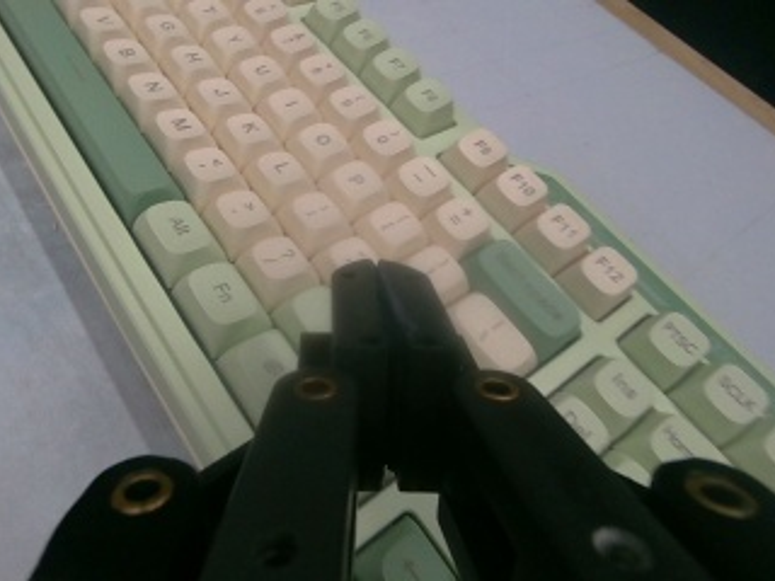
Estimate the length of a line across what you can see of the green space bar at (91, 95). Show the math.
Actual size: about 1.7 cm
Edges: (62, 115), (108, 85)
Size in pixels = sqrt((108 - 62)^2 + (115 - 85)^2) = 55 px
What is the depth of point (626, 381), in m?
0.139
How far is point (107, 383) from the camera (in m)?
0.141
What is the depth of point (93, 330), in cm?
14.8
